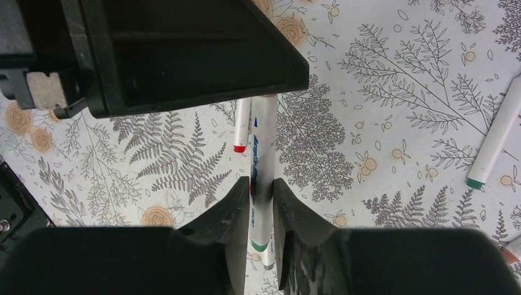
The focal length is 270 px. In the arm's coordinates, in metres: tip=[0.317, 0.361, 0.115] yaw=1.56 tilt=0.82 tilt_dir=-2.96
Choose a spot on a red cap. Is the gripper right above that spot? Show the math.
Red cap: at (239, 149)
Where the gripper would land: (261, 183)
Offset right in the picture ≈ -0.043 m
Offset up in the picture ≈ 0.013 m
Picture right, in the arm's axes = (cos(yaw), sin(yaw)) = (cos(1.56), sin(1.56)) = (0.011, 1.000)
Picture up, in the arm's axes = (-sin(yaw), cos(yaw)) = (-1.000, 0.011)
Move = offset right * picture right + offset up * picture up = -0.043 * (0.011, 1.000) + 0.013 * (-1.000, 0.011) = (-0.013, -0.043) m
New position = tip + move = (0.317, 0.361) + (-0.013, -0.043) = (0.304, 0.318) m
Distance to move = sqrt((-0.013)^2 + (-0.043)^2) = 0.045 m
Lined up (within 0.02 m)? 0.045 >= 0.02, so no
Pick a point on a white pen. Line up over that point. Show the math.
White pen: at (507, 115)
Where the gripper would land: (261, 183)
Offset right in the picture ≈ 0.177 m
Offset up in the picture ≈ 0.041 m
Picture right, in the arm's axes = (cos(yaw), sin(yaw)) = (cos(1.56), sin(1.56)) = (0.011, 1.000)
Picture up, in the arm's axes = (-sin(yaw), cos(yaw)) = (-1.000, 0.011)
Move = offset right * picture right + offset up * picture up = 0.177 * (0.011, 1.000) + 0.041 * (-1.000, 0.011) = (-0.039, 0.177) m
New position = tip + move = (0.317, 0.361) + (-0.039, 0.177) = (0.278, 0.538) m
Distance to move = sqrt((-0.039)^2 + 0.177^2) = 0.181 m
Already lined up (within 0.02 m)? 0.181 >= 0.02, so no
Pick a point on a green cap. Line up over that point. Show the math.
Green cap: at (472, 184)
Where the gripper would land: (261, 183)
Offset right in the picture ≈ 0.156 m
Offset up in the picture ≈ -0.015 m
Picture right, in the arm's axes = (cos(yaw), sin(yaw)) = (cos(1.56), sin(1.56)) = (0.011, 1.000)
Picture up, in the arm's axes = (-sin(yaw), cos(yaw)) = (-1.000, 0.011)
Move = offset right * picture right + offset up * picture up = 0.156 * (0.011, 1.000) + (-0.015) * (-1.000, 0.011) = (0.017, 0.156) m
New position = tip + move = (0.317, 0.361) + (0.017, 0.156) = (0.334, 0.517) m
Distance to move = sqrt(0.017^2 + 0.156^2) = 0.157 m
Already lined up (within 0.02 m)? 0.157 >= 0.02, so no
